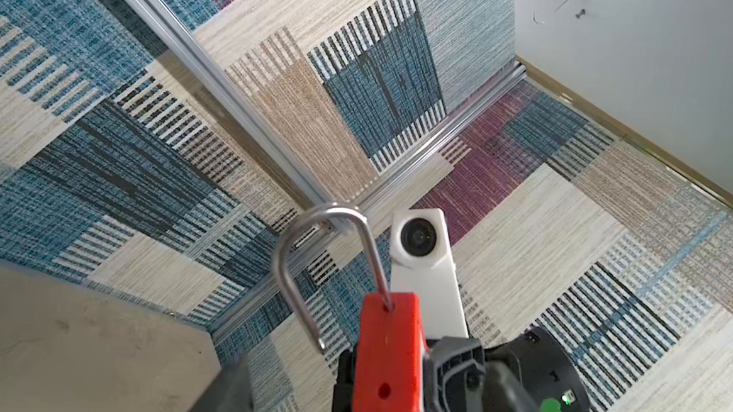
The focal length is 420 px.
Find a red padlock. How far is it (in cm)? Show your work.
Pixel: (388, 384)
Edge pixels: (355, 379), (422, 377)
Size in pixels = √((422 - 355)² + (379 - 377)²) = 67 px
True size ≈ 2.2 cm
Distance from the camera = focal length × true size / size in pixels = 420 × 2.2 / 67 = 13.8 cm
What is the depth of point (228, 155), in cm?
73.9
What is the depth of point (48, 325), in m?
0.580
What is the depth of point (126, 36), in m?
0.544
